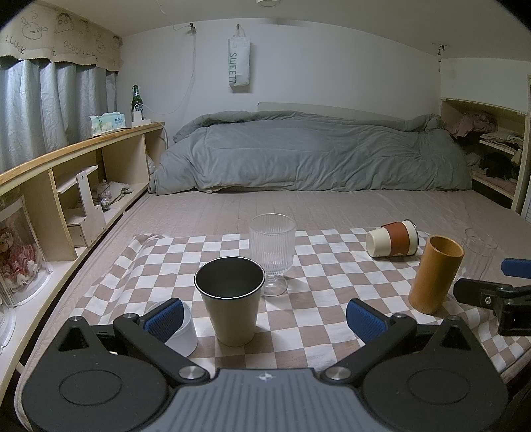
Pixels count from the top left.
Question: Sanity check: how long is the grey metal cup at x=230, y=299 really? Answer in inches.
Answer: around 4.4 inches

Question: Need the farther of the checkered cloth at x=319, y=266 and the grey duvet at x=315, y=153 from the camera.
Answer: The grey duvet is further away.

